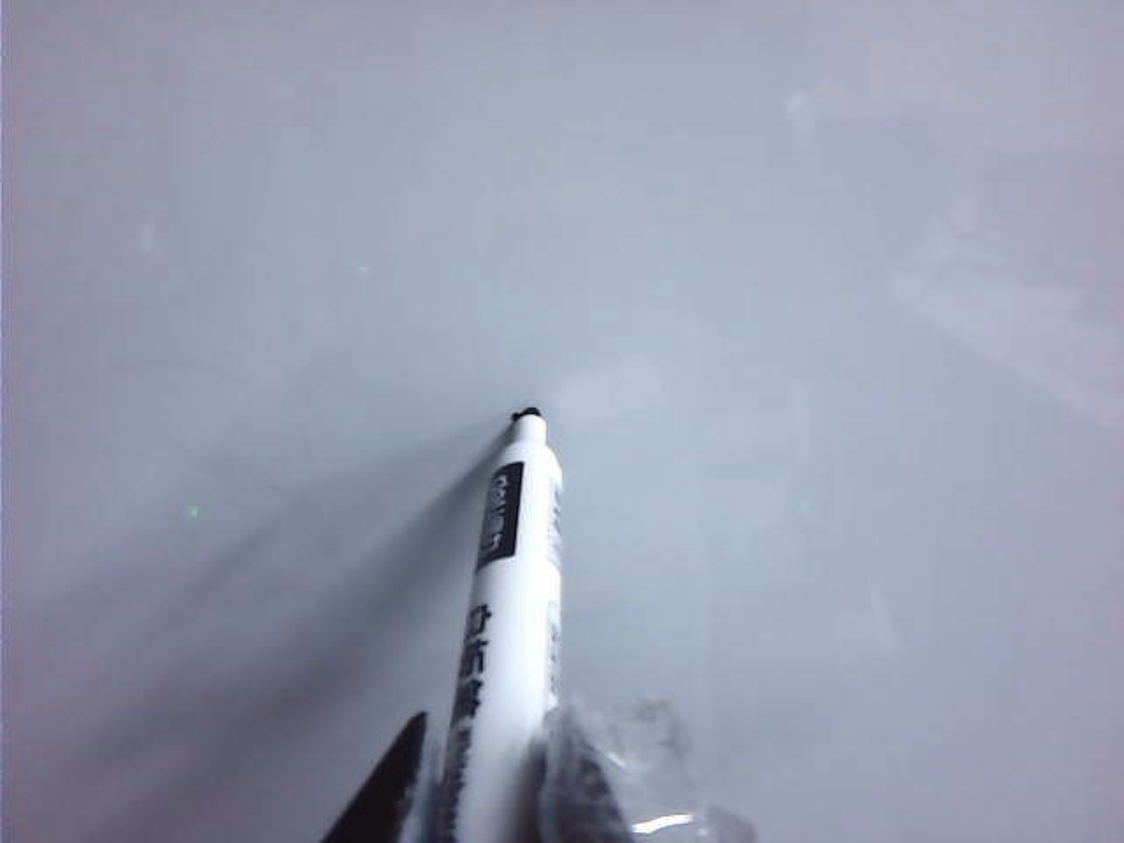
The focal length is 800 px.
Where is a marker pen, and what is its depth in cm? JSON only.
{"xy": [510, 657], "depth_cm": 11.1}
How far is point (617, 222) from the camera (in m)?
0.171
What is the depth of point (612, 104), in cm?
16.4
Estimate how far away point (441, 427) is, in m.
0.188
